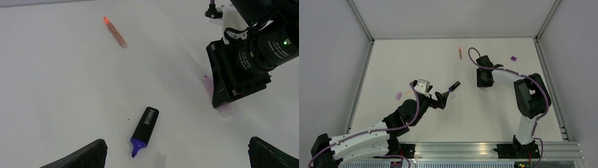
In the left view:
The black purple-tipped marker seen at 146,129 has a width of 2.7 cm.
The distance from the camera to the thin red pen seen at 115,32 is 52.6 cm.
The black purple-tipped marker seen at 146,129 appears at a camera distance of 38.8 cm.
